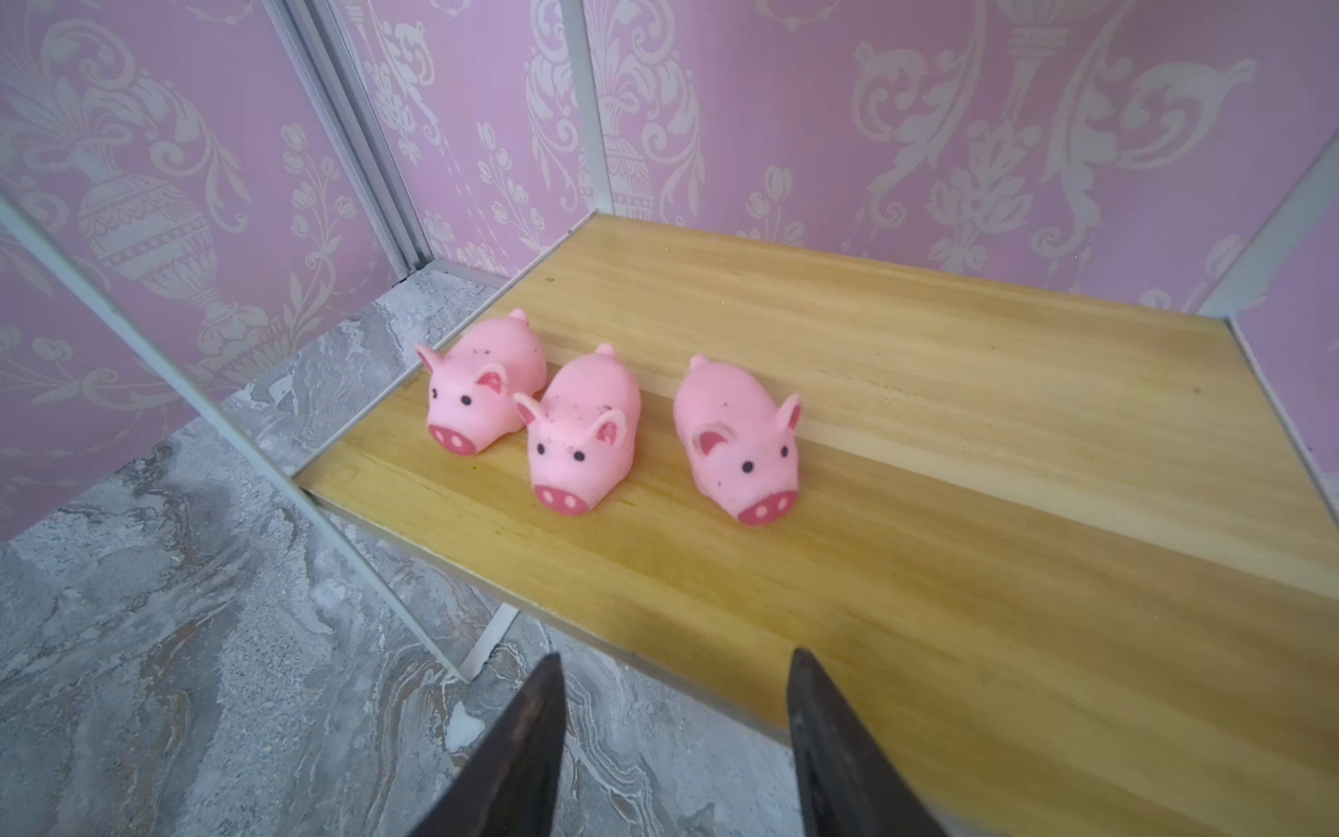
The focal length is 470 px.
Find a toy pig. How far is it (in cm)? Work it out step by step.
Pixel: (583, 420)
Edge pixels: (529, 465), (640, 399)
Size in the image = sqrt((640 - 529)**2 + (465 - 399)**2) = 129 px
Physical size ~ 3.7 cm
Depth = focal length * physical size / size in the image = 470 * 3.7 / 129 = 13.5 cm
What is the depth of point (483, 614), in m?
0.288
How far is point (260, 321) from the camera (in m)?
0.506
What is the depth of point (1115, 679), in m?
0.105
